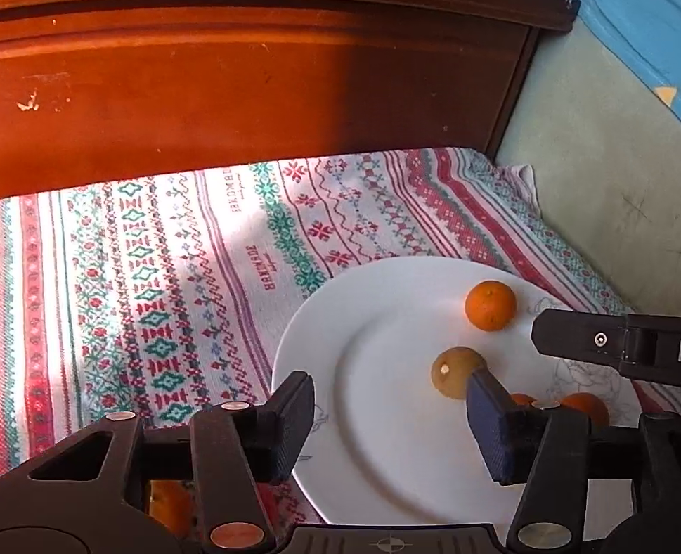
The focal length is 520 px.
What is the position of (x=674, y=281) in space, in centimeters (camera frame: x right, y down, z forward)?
(23.0, 0.5, 31.1)

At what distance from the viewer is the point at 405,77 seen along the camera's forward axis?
1.208 ft

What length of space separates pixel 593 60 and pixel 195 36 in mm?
292

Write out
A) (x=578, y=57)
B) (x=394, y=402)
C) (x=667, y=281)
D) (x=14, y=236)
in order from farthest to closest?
(x=578, y=57) → (x=667, y=281) → (x=14, y=236) → (x=394, y=402)

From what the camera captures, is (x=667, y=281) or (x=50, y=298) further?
(x=667, y=281)

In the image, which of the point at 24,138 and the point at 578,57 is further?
the point at 578,57

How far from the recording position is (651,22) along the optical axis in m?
0.287

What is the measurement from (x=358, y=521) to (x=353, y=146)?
0.928ft

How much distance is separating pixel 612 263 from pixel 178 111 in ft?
1.092

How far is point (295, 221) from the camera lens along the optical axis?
0.347m

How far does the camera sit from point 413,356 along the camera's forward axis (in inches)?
11.01

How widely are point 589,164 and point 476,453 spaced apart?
25.2 centimetres

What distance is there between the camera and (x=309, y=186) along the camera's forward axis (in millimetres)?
373

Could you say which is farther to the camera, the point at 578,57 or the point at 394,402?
the point at 578,57

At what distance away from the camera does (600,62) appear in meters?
0.341

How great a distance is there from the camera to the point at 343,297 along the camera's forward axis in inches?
11.45

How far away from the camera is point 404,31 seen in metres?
0.338

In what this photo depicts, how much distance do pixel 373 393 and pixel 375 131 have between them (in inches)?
8.59

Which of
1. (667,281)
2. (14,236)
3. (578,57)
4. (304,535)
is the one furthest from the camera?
(578,57)

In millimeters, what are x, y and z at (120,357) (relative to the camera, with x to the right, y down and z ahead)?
(-111, 41, 246)

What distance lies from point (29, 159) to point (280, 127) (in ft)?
0.593

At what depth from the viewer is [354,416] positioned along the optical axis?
24.6 centimetres

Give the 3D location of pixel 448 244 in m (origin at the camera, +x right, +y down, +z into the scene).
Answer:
(0.075, -0.023, 0.360)
